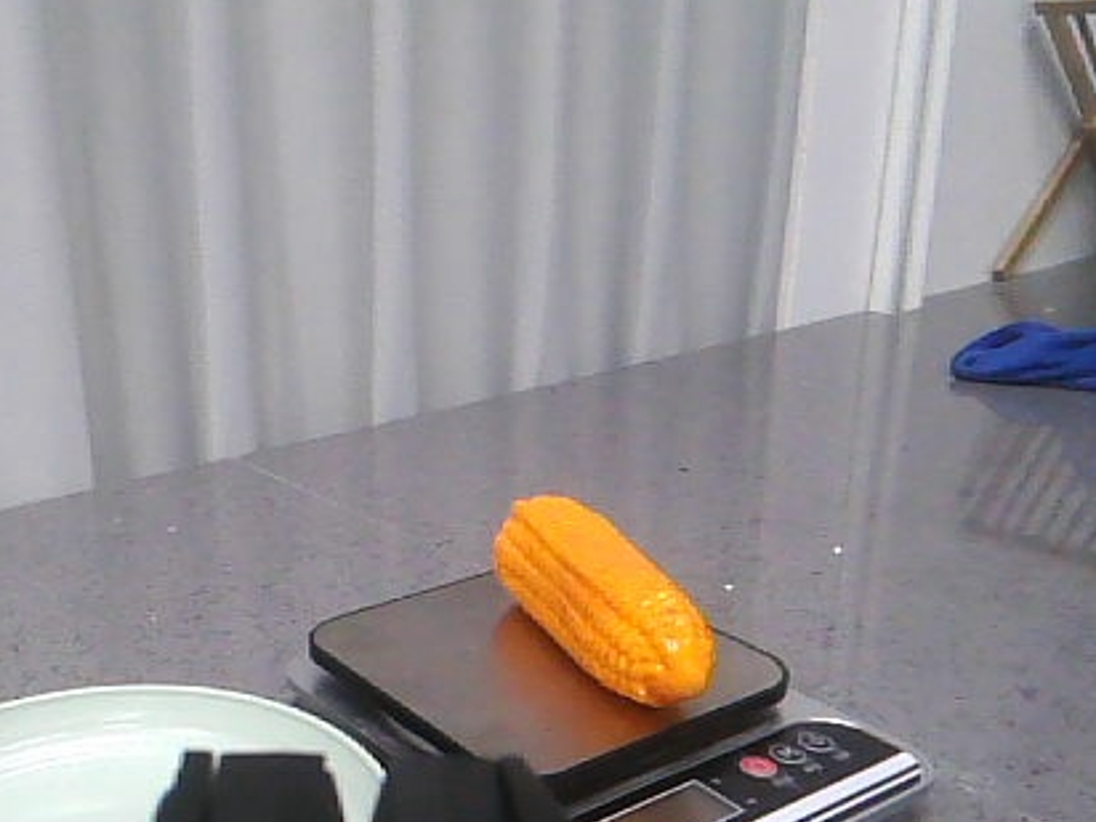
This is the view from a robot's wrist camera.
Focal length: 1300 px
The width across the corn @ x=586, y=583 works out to 4.6 centimetres.
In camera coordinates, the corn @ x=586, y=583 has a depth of 47.7 centimetres.
